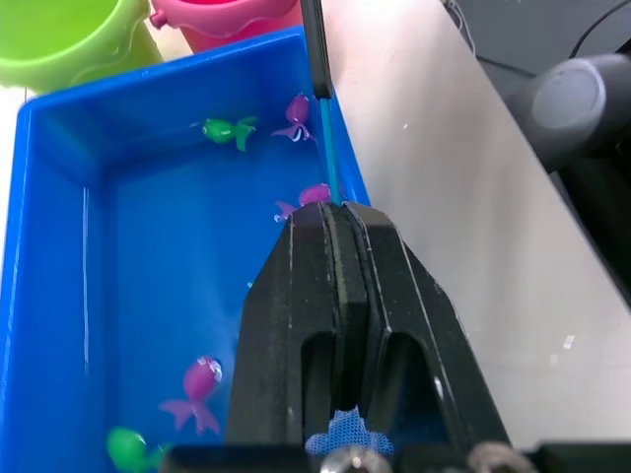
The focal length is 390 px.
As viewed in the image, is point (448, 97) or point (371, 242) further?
point (448, 97)

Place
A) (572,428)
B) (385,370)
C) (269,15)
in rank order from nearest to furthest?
(385,370) → (572,428) → (269,15)

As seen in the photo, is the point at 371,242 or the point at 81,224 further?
the point at 81,224

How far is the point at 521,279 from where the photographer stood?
0.234m

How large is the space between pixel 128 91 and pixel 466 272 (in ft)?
0.789

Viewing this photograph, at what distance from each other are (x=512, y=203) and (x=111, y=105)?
0.887ft

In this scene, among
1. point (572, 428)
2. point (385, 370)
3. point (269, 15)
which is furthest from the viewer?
point (269, 15)

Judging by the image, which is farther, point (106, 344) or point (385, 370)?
point (106, 344)

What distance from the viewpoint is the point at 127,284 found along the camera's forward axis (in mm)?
254

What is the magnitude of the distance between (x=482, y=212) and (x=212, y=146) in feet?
0.651

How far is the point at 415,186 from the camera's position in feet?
0.909

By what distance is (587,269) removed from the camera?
22.9 centimetres

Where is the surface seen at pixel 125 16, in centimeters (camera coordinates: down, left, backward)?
(-14.6, 12.4, -25.0)

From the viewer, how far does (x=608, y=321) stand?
214mm

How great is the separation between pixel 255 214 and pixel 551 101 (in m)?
0.261

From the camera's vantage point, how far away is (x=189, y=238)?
0.868 feet

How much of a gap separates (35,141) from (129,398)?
6.51 inches

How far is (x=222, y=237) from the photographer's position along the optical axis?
0.262 metres

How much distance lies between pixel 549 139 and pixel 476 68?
0.086 metres

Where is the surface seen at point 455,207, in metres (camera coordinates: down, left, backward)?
(-0.021, -0.096, -0.265)

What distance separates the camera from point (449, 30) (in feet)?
1.141

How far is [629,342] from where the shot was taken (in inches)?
8.17

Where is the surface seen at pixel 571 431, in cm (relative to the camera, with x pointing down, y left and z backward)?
(9.7, -12.9, -19.3)
